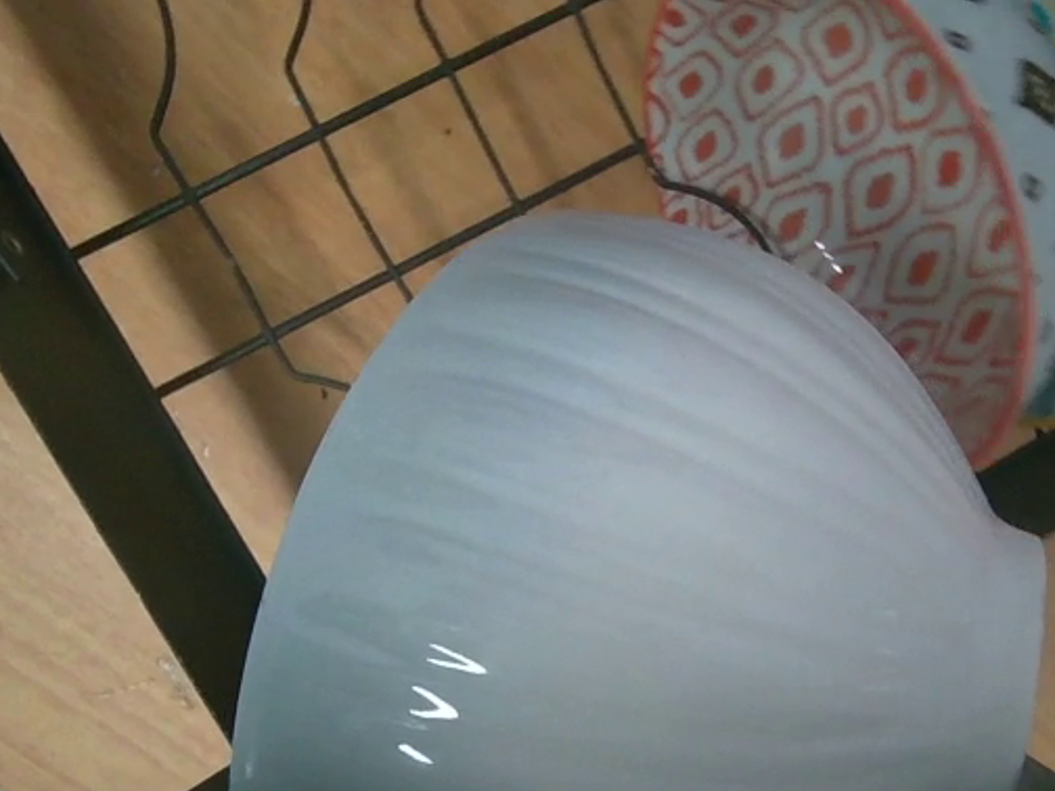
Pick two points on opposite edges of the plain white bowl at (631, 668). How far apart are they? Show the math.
Real size ≈ 7.7 cm
Edges: (262, 607), (1043, 607)
Apparent size = 1043 − 262 = 781 px
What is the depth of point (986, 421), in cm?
15.3
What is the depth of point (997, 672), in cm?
8.1
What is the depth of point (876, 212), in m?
0.211
